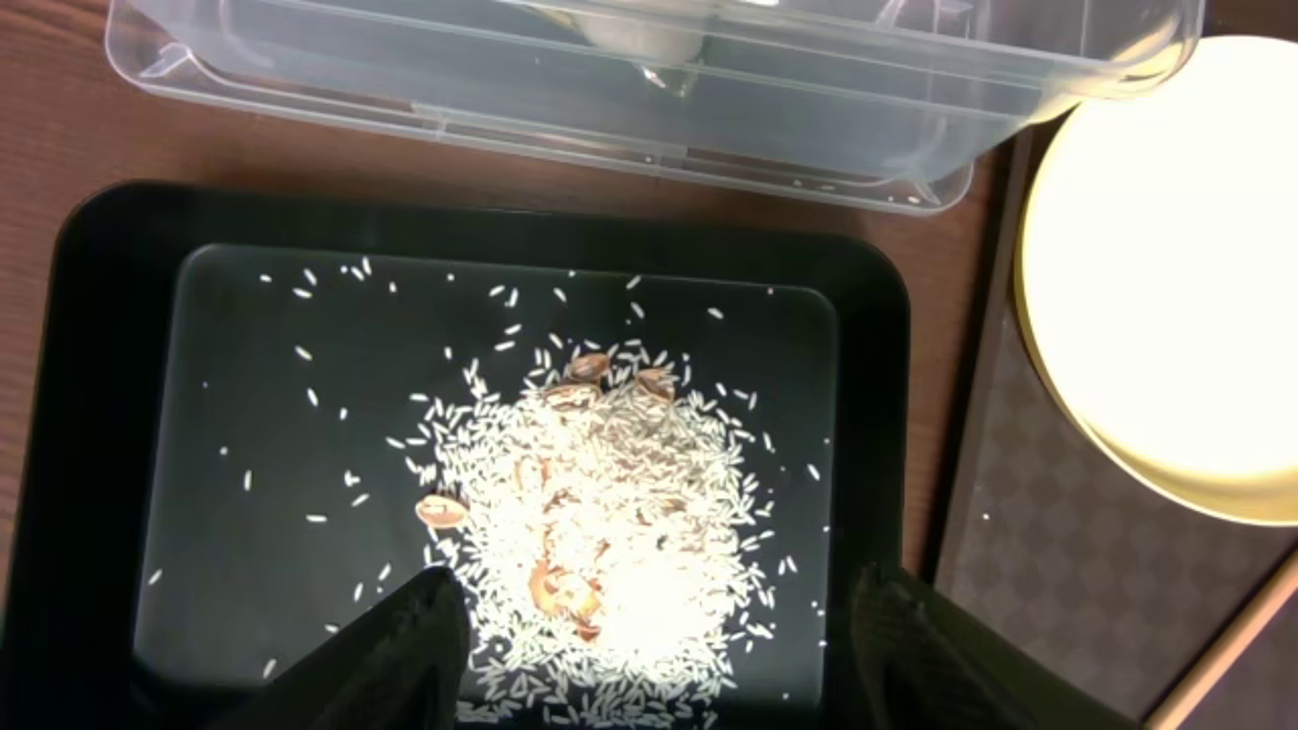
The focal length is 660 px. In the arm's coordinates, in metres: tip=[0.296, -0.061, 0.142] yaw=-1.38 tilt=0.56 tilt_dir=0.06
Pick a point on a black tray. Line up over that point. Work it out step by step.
Black tray: at (78, 682)
Going straight down, the gripper lands at: (616, 498)
Gap right in the image ≈ -0.175 m
Gap up in the image ≈ -0.060 m
Image right, in the arm's axes = (cos(yaw), sin(yaw)) = (cos(-1.38), sin(-1.38)) = (0.190, -0.982)
Image up, in the arm's axes = (-sin(yaw), cos(yaw)) = (0.982, 0.190)
Move = gap right × image right + gap up × image up = -0.175 × (0.190, -0.982) + (-0.060) × (0.982, 0.190) = (-0.092, 0.160) m
Target = tip + move = (0.296, -0.061) + (-0.092, 0.160) = (0.204, 0.099) m
Length of the move = √((-0.092)² + 0.160²) = 0.185 m
Lined up before moving (within 0.02 m)? 0.185 ≥ 0.02, so no
